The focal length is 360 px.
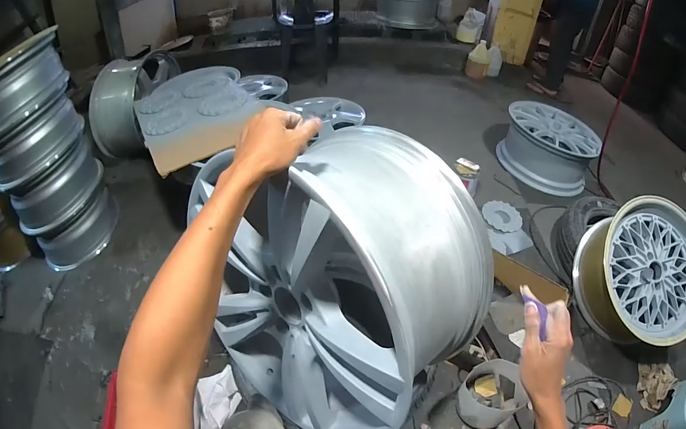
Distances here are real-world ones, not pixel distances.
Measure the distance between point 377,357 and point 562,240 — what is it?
1.071m

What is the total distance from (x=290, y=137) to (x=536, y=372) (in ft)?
1.366

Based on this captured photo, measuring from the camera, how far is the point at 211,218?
0.336 metres

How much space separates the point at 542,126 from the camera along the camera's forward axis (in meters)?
1.491

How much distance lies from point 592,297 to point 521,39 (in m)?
2.339

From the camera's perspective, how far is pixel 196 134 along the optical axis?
3.383 feet

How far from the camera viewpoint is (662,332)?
734 millimetres

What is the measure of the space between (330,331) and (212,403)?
1.922 ft

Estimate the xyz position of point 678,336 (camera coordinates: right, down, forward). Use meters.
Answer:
(1.048, 0.334, 0.719)

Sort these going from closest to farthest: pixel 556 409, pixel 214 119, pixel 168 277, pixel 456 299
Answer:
pixel 168 277 < pixel 556 409 < pixel 456 299 < pixel 214 119

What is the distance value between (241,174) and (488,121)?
1.909 m

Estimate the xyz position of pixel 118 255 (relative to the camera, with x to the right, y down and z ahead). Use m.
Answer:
(-0.921, 0.126, 1.267)

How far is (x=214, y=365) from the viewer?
0.930m

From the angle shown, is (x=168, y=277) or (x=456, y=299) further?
(x=456, y=299)

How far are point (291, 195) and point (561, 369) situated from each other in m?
0.410

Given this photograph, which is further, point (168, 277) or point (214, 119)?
point (214, 119)

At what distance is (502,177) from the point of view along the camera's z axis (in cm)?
154.3

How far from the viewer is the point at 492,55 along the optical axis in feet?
7.817

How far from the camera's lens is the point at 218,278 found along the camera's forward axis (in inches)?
13.05

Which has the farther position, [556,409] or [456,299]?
[456,299]

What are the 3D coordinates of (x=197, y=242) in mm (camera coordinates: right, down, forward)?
(-135, 22, 316)

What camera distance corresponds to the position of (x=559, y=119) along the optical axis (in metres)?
1.566

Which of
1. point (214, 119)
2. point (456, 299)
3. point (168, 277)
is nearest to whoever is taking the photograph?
point (168, 277)
